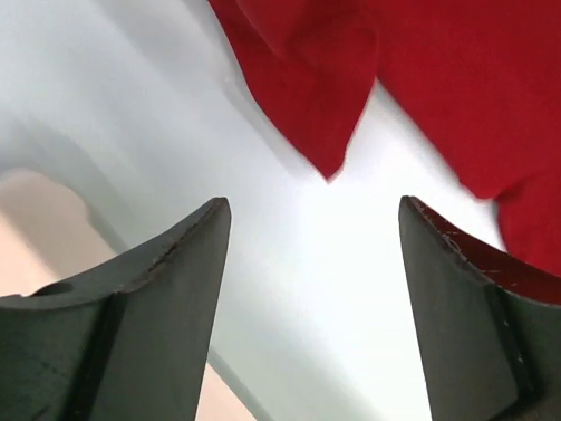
distance from fingertips to the red cloth @ <506, 8> (cm)	12.9
